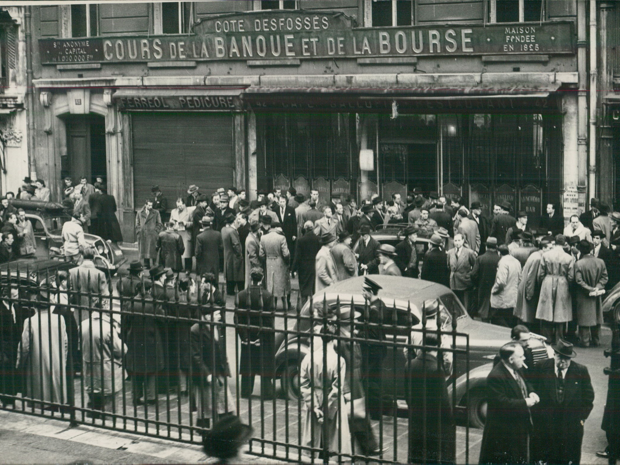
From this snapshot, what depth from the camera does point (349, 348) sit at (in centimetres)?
656

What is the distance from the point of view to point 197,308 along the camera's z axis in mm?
6555

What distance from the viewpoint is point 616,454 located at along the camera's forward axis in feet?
23.2

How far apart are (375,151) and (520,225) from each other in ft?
11.4

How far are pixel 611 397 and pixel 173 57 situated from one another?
10.8m

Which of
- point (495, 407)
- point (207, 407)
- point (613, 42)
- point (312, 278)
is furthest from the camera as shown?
point (312, 278)

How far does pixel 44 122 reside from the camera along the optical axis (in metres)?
15.1

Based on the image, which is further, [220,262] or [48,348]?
[220,262]

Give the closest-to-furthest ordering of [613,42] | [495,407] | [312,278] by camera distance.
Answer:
1. [495,407]
2. [613,42]
3. [312,278]

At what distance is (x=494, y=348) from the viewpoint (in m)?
8.41

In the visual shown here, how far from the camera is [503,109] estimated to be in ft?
41.1

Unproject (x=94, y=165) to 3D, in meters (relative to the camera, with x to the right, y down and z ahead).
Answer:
(-4.41, -1.37, 16.05)

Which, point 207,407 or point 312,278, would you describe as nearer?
point 207,407

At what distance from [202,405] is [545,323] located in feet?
20.6

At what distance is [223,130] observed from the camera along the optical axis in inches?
620

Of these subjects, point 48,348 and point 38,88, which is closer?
point 48,348

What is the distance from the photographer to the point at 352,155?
15112 mm

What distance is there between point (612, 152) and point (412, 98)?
11.4ft

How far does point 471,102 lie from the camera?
495 inches

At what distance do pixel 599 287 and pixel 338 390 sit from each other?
6.29 meters

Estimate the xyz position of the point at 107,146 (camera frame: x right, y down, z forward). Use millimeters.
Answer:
(-4122, -1746, 15954)

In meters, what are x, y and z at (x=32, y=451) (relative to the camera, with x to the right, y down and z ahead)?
(-2.38, 1.87, 6.73)

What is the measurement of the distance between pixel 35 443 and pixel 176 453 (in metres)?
1.33
